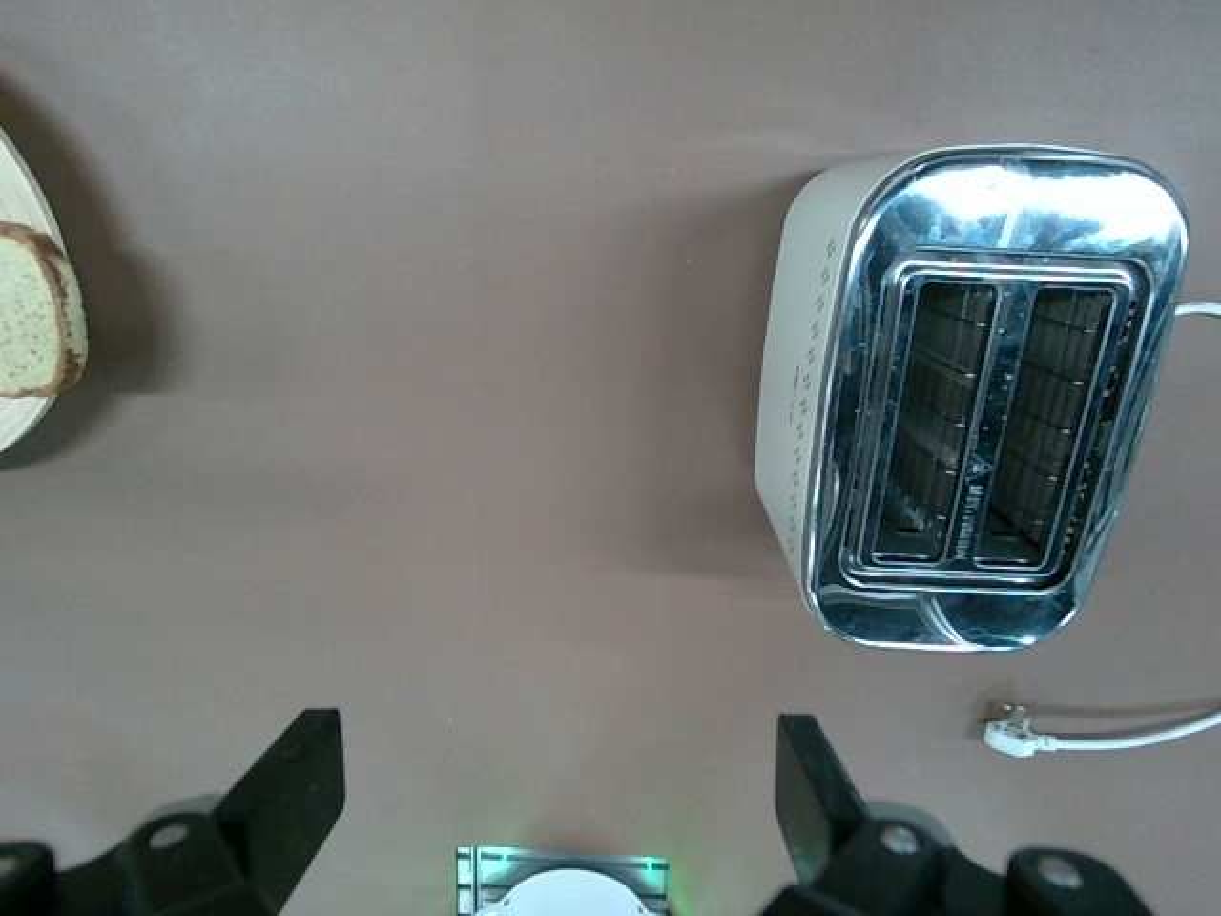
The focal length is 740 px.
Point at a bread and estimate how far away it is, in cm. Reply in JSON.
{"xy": [44, 342], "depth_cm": 46.2}
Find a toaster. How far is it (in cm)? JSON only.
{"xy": [973, 313], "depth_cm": 34.0}
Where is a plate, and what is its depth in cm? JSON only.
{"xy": [14, 428], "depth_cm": 49.9}
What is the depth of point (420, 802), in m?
0.655
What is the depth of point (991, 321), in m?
0.330
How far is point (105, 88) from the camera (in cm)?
46.5
